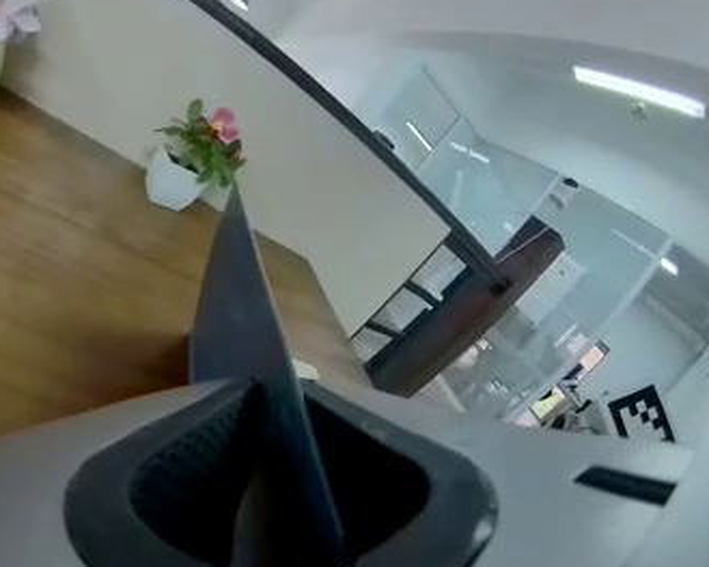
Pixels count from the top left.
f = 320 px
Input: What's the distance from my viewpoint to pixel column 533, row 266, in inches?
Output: 49.1 inches
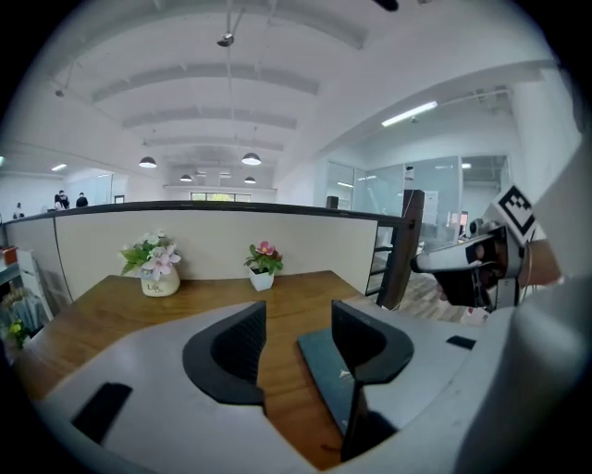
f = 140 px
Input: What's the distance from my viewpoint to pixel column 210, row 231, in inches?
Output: 16.9 inches
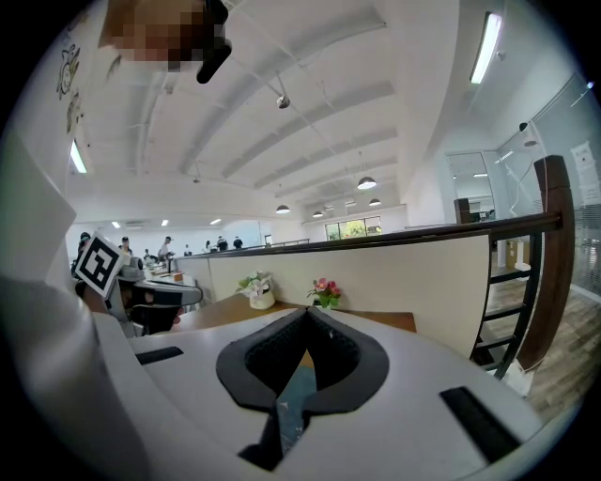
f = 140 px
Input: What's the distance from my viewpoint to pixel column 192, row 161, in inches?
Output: 108.7 inches
